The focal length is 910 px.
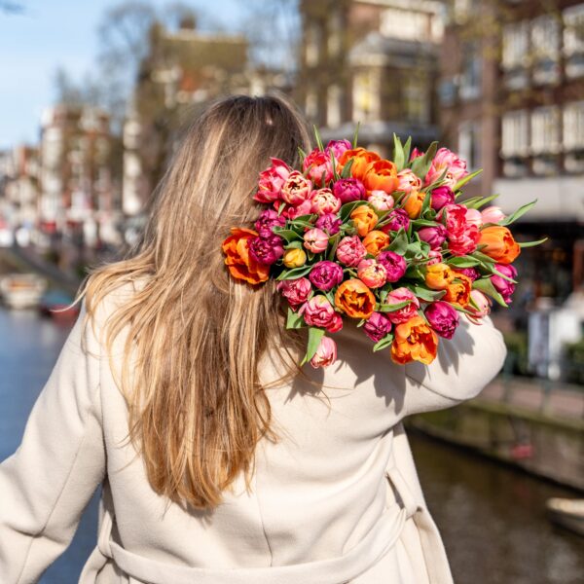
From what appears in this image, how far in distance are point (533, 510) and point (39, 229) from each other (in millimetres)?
62746

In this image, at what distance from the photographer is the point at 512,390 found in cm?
1207

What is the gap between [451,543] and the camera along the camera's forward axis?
865 cm

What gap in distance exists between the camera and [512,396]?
11742mm

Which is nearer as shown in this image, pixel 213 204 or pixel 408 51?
pixel 213 204

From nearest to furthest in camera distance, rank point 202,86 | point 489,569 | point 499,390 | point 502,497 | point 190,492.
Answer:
point 190,492
point 489,569
point 502,497
point 499,390
point 202,86

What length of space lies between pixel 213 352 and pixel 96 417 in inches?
8.7

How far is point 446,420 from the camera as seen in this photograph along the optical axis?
11898mm

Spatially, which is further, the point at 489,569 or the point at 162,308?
the point at 489,569

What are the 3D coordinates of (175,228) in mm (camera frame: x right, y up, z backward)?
(-195, 107, -1523)

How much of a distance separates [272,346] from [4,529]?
0.54 metres

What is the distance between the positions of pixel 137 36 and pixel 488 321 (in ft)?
95.2

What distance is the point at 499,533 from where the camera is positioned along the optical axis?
9.02 m

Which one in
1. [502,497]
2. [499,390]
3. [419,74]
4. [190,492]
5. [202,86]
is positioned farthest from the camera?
[202,86]

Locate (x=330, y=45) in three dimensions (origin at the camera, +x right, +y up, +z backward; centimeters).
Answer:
(105, 675, -2492)

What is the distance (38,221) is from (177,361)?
7624cm

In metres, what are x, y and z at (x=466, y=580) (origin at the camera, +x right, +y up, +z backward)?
(1.48, -2.45, -7.73)

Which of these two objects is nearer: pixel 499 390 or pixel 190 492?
pixel 190 492

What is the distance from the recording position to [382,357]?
5.23 feet

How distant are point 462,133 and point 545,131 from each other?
3.27m

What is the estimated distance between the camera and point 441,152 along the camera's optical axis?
5.37 ft

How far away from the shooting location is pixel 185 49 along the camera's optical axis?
27312 millimetres

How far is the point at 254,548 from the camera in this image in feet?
4.97
